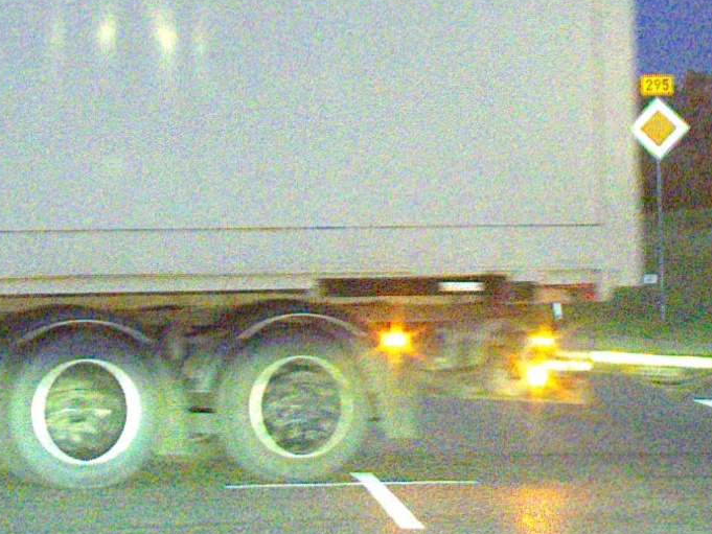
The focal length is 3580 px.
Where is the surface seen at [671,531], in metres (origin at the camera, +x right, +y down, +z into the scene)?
(1.57, 1.31, 17.96)

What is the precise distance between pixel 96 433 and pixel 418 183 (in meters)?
2.40

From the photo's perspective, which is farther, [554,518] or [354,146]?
[354,146]

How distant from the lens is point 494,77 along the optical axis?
21.2 meters

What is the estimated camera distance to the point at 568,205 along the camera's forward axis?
70.1 ft

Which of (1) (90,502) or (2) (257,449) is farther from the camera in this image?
(2) (257,449)

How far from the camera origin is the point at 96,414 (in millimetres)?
20355

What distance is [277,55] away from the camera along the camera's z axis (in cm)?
2072

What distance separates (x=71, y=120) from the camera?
66.4ft

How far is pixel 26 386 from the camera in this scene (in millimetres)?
20231

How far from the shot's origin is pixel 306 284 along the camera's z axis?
20793 mm

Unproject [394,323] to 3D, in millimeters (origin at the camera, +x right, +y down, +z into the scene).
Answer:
(231, 337, 21494)

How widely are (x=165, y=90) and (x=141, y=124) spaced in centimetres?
25

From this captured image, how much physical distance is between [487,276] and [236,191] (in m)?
1.65

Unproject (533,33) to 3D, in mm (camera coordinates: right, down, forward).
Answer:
(1050, -1372, 21310)

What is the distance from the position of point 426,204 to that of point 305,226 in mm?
766

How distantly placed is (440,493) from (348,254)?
152cm

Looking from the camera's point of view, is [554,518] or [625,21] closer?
[554,518]

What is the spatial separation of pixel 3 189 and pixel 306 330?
6.79ft

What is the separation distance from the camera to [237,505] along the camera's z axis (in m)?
19.3

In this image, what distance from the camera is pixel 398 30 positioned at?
68.9ft
